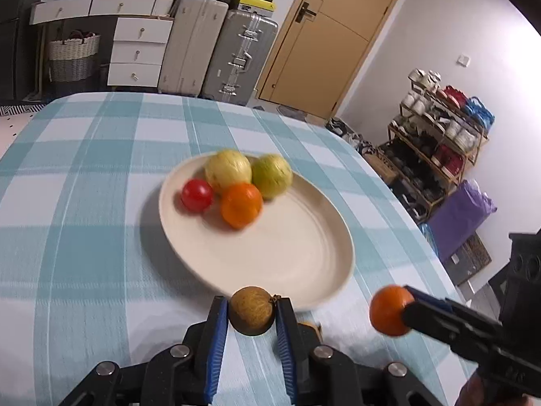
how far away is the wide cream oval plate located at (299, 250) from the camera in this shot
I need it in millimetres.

About 256 millimetres from the camera.

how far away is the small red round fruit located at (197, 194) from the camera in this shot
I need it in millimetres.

About 222 millimetres from the camera.

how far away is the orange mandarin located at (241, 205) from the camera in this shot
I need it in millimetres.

About 220 millimetres from the camera.

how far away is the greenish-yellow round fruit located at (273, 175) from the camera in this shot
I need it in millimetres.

About 258 millimetres from the camera.

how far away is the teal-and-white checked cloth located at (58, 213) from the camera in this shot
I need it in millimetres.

About 178 millimetres from the camera.

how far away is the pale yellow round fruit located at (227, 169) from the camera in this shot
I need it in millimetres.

About 234 millimetres from the camera.

